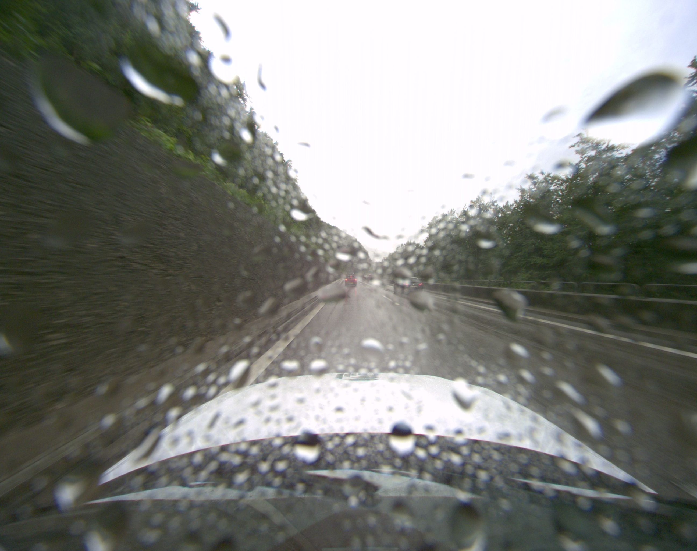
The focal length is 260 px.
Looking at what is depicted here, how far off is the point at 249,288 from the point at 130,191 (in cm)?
446

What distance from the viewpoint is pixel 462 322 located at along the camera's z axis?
27.2 ft

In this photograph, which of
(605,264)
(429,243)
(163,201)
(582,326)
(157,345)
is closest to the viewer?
(157,345)

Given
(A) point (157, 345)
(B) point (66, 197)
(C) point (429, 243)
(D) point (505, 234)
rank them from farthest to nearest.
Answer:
1. (C) point (429, 243)
2. (D) point (505, 234)
3. (A) point (157, 345)
4. (B) point (66, 197)

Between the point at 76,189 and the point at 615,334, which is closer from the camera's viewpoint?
the point at 76,189

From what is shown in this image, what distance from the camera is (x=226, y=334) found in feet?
20.0

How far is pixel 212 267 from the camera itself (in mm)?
6485

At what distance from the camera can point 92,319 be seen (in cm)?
335

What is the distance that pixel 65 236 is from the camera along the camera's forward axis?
328 centimetres

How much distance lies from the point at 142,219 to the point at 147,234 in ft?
0.97

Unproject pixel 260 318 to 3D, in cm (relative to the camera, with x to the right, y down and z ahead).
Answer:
(-297, 143, 837)

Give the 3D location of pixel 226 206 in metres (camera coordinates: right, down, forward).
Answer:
(-4.09, -2.15, 8.42)

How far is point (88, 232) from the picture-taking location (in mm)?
3531

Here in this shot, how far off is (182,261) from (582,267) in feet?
104

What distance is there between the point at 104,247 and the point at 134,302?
2.87 ft

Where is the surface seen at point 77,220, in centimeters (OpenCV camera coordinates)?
(-361, -69, 342)

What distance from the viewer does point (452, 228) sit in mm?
57885

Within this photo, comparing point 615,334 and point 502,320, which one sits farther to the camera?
point 502,320

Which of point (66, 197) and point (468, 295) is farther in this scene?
point (468, 295)

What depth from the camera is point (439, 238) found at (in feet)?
219

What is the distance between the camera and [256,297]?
8800 mm

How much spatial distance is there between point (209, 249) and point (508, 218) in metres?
35.5

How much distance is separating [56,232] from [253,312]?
17.4ft
